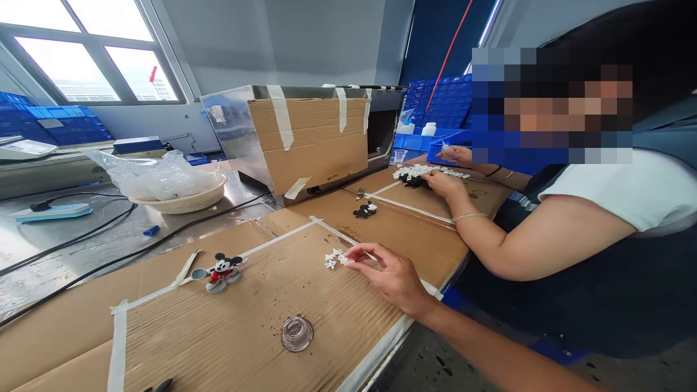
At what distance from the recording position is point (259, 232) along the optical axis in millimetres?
418

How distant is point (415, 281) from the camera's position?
0.251 metres

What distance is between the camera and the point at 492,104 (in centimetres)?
85.7

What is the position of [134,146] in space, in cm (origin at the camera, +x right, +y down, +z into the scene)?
(-113.1, -35.0, 76.8)

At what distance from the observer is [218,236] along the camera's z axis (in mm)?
395

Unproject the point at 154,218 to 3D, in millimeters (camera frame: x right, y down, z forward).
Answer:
(-591, 90, 458)

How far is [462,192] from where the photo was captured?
0.501 metres

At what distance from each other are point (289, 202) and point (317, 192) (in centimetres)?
9.9

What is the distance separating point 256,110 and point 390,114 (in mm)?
556

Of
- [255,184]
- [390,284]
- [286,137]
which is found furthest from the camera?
[255,184]

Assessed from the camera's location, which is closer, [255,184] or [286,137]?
[286,137]

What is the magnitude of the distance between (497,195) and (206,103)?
3.192ft

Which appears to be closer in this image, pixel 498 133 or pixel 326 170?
pixel 326 170

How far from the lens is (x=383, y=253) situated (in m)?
0.257

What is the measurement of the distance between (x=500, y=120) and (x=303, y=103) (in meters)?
0.856

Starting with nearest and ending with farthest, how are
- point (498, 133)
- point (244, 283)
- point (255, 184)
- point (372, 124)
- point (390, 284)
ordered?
1. point (390, 284)
2. point (244, 283)
3. point (255, 184)
4. point (372, 124)
5. point (498, 133)

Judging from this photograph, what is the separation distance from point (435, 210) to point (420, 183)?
14.9 cm

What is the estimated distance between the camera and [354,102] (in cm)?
50.0

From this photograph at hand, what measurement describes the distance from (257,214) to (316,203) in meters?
0.183

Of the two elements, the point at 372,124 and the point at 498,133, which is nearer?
the point at 372,124

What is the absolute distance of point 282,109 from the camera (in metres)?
0.357

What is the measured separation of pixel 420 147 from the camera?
1122mm

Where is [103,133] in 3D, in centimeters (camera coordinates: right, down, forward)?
(-281.7, -95.5, 160.1)
